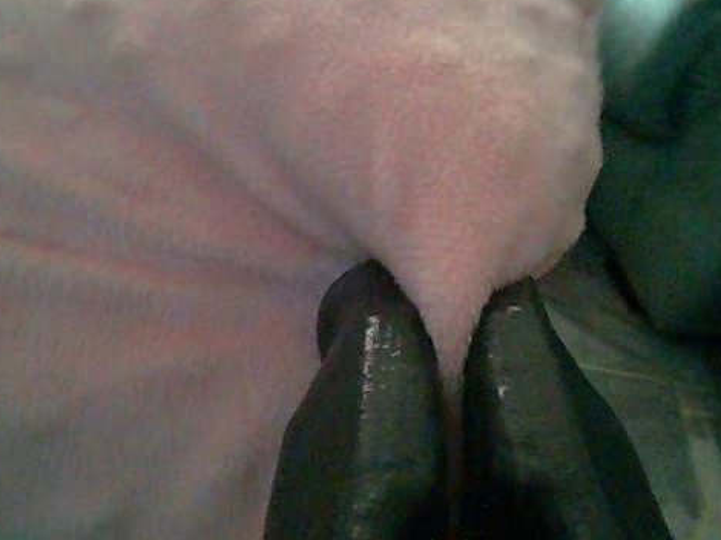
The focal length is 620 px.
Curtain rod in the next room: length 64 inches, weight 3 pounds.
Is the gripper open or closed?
Nearly closed, pinching something
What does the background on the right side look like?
It is a dark green, fabric-like surface with some folds or bulges.
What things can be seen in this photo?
There is a soft pink cloth, two black gripper fingers, and some dark green material on the right.
Tell me how far it is between the point seen at [273, 109] and pixel [312, 275].
0.026 meters.
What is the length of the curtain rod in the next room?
The curtain rod is 64 inches long.
